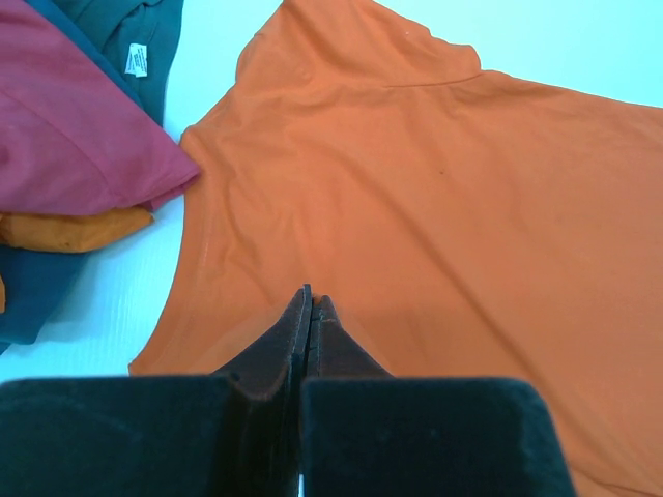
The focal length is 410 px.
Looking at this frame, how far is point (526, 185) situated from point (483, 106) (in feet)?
0.254

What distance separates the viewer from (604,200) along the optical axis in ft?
1.089

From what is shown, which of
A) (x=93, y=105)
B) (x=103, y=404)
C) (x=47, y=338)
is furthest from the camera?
(x=47, y=338)

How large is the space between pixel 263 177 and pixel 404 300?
0.510 feet

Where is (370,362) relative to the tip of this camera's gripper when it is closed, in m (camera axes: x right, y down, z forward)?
(0.014, 0.004, -0.064)

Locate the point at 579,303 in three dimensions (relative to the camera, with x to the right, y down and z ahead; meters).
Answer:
(0.195, 0.040, 0.319)

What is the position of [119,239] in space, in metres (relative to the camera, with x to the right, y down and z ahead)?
(-0.181, -0.012, 0.341)

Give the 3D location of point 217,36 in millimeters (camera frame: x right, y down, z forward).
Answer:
(-107, -198, 368)

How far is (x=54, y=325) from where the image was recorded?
33.2cm

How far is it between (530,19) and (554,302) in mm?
253

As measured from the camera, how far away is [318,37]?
0.345 metres

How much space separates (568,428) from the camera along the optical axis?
30.5 cm

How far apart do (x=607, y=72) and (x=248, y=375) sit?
0.415 metres

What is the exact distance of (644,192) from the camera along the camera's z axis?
332 millimetres

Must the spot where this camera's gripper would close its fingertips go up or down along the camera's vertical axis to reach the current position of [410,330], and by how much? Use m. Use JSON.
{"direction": "down", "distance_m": 0.042}

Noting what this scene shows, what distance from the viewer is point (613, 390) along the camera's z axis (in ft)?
1.012

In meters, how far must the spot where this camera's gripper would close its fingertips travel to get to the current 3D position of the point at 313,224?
0.193

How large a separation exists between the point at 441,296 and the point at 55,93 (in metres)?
0.310

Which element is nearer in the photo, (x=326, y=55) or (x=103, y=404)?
(x=103, y=404)

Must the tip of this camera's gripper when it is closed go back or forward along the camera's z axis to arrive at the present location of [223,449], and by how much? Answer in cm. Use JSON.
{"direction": "back", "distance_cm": 10.8}

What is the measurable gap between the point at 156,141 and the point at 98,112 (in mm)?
44

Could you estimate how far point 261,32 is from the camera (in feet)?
1.126

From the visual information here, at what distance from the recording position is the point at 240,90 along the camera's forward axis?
1.106 ft

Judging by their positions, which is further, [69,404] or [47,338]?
[47,338]

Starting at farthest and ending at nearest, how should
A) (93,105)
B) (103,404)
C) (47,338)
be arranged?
(47,338)
(93,105)
(103,404)

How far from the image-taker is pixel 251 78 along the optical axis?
0.338m

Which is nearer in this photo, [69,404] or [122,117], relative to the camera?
[69,404]
